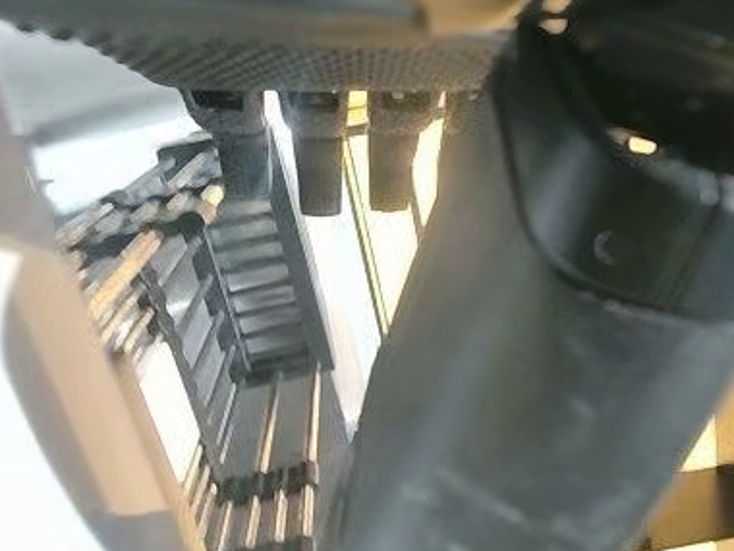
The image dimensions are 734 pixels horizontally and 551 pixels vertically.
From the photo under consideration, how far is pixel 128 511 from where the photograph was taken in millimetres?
96

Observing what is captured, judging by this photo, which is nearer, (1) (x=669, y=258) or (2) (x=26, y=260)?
(1) (x=669, y=258)

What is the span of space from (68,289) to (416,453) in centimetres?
5.4

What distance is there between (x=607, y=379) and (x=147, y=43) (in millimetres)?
64

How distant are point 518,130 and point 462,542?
0.047 m

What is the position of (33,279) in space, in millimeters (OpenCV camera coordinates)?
(-43, 0, 79)

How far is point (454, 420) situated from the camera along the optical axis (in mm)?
63

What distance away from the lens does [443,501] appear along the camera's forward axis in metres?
0.067

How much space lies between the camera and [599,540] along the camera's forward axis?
6.5 cm

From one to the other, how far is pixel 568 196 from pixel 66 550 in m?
0.079

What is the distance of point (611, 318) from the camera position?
0.052 m

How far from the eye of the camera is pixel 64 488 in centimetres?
8.2

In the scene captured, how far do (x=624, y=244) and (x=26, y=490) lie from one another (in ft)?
0.246

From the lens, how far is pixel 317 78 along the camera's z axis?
8.7 cm

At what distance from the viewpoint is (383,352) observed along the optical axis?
7.4 centimetres

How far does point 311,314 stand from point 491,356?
44.6 centimetres

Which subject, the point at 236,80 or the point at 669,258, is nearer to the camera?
the point at 669,258

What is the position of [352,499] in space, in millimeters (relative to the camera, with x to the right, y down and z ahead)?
(-2, 29, 78)

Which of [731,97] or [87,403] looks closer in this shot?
[731,97]

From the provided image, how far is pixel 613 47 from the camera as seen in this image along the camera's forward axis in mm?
53

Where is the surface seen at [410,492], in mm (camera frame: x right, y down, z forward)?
(5, 25, 69)
